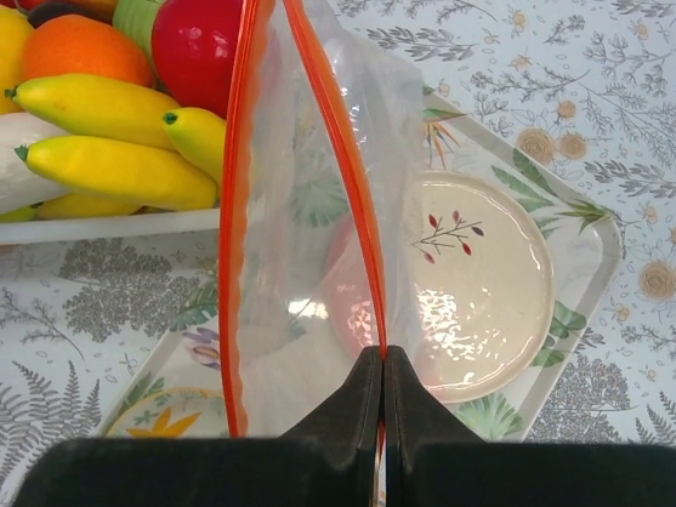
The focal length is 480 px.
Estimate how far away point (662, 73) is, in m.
0.504
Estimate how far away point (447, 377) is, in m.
0.417
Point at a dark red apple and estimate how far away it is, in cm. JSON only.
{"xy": [196, 30], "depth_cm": 27.4}
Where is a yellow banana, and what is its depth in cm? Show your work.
Position in the image: (95, 106)
Opposite edges: (88, 135), (97, 77)
Apparent span = sqrt((97 - 88)^2 + (135 - 77)^2) = 59 px
Real span: about 3.2 cm
Distance from the camera = focal length * real span / apparent span = 480 * 3.2 / 59 = 26.0 cm
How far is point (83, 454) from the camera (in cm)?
3.3
